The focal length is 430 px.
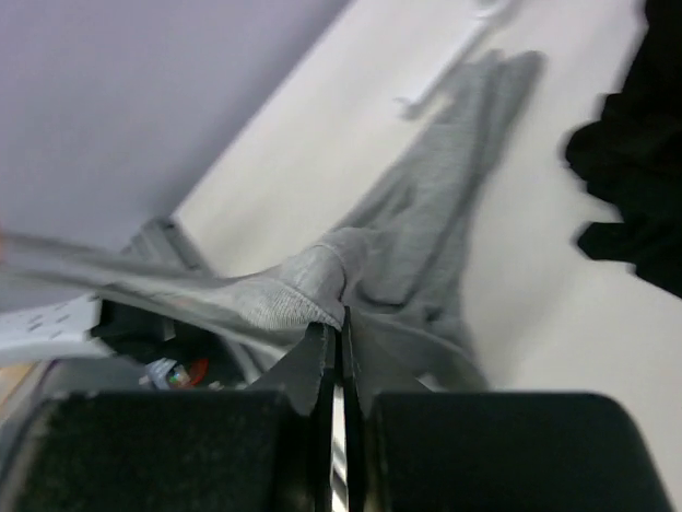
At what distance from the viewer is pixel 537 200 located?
0.438 meters

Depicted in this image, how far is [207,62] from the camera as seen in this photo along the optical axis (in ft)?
2.313

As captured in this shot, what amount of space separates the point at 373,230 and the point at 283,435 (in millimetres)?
491

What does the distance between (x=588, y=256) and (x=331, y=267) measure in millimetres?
340

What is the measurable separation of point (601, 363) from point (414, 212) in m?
0.246

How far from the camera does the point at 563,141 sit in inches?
17.69

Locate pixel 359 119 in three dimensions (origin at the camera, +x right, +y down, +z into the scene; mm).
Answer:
(26, -197, 619)

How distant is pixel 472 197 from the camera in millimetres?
476

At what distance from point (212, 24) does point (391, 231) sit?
462 millimetres

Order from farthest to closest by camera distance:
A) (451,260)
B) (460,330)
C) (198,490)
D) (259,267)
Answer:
(259,267)
(451,260)
(460,330)
(198,490)

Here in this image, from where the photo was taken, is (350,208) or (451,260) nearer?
(451,260)

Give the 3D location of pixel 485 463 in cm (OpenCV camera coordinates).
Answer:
(1.1, 1.5, 3.1)

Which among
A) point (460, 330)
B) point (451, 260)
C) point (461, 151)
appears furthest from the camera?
point (461, 151)

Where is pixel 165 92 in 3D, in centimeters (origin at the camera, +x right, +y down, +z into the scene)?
(-28.5, -26.5, 69.4)

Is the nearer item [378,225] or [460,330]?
[460,330]

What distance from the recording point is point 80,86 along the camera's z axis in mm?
621

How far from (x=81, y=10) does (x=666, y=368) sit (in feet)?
2.544

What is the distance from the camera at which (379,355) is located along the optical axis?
0.321 ft

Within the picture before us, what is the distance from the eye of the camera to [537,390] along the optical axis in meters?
0.369

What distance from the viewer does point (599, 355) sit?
14.03 inches

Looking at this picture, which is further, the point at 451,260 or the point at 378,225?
the point at 378,225

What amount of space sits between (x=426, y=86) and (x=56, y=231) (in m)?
0.631

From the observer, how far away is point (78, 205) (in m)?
0.706
